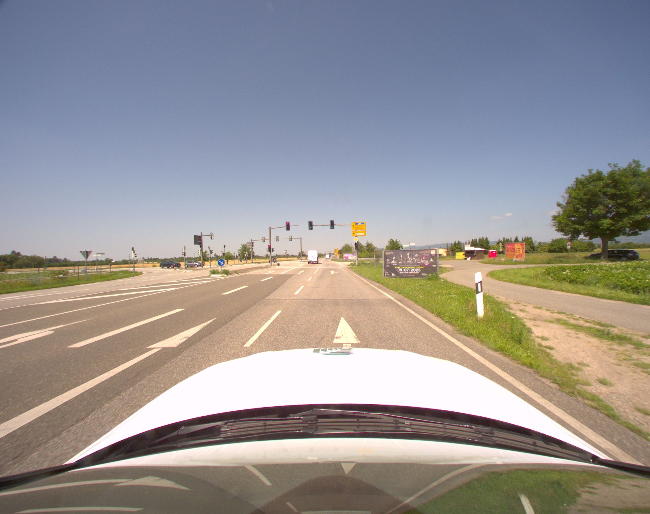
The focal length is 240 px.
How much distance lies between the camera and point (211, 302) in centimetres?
847

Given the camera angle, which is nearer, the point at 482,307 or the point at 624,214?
the point at 482,307

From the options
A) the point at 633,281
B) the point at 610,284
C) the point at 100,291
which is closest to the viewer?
the point at 633,281

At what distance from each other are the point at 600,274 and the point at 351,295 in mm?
11501

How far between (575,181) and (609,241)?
820 cm

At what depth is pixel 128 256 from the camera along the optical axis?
123ft

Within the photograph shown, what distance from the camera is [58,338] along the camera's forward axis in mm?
4824

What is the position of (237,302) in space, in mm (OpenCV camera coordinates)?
(-3199, 1591, 8410)

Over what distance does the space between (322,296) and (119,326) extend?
601 centimetres

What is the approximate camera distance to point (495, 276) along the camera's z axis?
688 inches

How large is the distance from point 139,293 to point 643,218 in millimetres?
46816

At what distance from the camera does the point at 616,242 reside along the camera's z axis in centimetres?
3096

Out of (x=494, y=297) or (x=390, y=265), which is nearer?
(x=494, y=297)

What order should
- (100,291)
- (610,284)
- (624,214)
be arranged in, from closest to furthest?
(610,284) < (100,291) < (624,214)

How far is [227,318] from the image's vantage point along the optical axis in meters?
6.18

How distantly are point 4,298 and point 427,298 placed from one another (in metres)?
18.3

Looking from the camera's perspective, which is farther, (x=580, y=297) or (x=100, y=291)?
(x=100, y=291)

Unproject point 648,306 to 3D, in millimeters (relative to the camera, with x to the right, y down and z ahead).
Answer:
(9199, 1435, 7015)

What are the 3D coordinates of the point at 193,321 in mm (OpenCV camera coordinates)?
(-3289, 1586, 5896)

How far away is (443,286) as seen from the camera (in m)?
11.0

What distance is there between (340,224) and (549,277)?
2563 cm

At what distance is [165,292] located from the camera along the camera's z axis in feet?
36.4

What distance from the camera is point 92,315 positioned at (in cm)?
675
